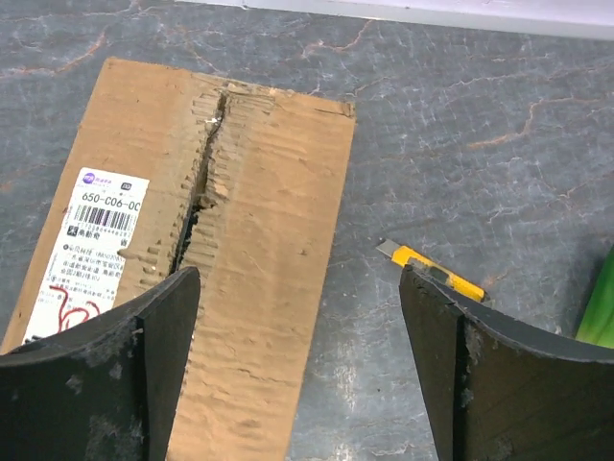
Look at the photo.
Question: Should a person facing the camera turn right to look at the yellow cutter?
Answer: no

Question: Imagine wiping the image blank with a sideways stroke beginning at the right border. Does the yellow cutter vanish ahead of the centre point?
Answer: yes

